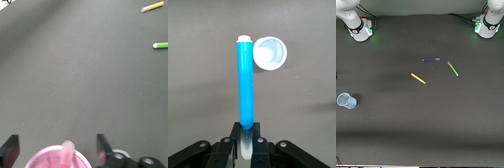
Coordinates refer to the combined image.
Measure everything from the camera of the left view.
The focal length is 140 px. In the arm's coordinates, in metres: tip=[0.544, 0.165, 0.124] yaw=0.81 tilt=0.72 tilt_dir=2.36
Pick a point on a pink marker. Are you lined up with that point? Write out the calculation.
Pink marker: at (66, 158)
Where the gripper would land if lowered straight down: (59, 151)
Gap right in the picture ≈ 0.010 m
Gap up in the picture ≈ -0.009 m
Picture right, in the arm's axes = (cos(yaw), sin(yaw)) = (cos(0.81), sin(0.81)) = (0.689, 0.724)
Picture up, in the arm's axes = (-sin(yaw), cos(yaw)) = (-0.724, 0.689)
Move = gap right × picture right + gap up × picture up = 0.010 × (0.689, 0.724) + (-0.009) × (-0.724, 0.689) = (0.013, 0.001) m
New position = tip + move = (0.544, 0.165) + (0.013, 0.001) = (0.557, 0.166) m
Length of the move = √(0.013² + 0.001²) = 0.013 m
Lined up (within 0.02 m)? 0.013 < 0.02, so yes
